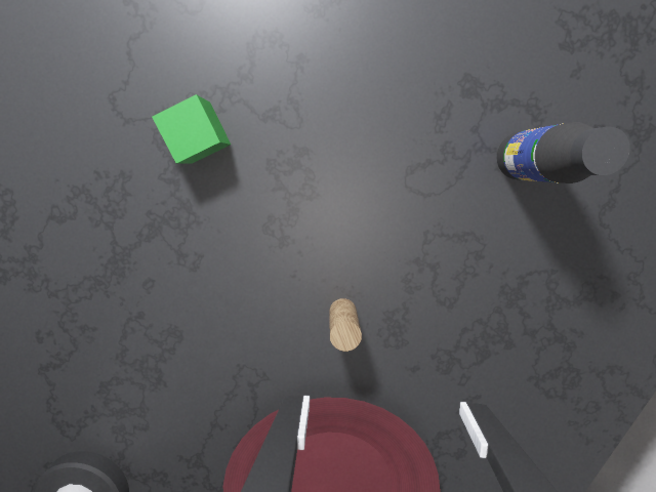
Could you tell me how far to the left or right the bottle is from the fingers?
Right: 5.2 inches.

For pointing straight at the plate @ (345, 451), is the needed shift up or down in the camera frame?
Down.

Looking at this frame, how far are the fingertips from the cylinder?
7.0 inches.

Before grasping the block, should you move the gripper right? Reply YES or NO.
NO.

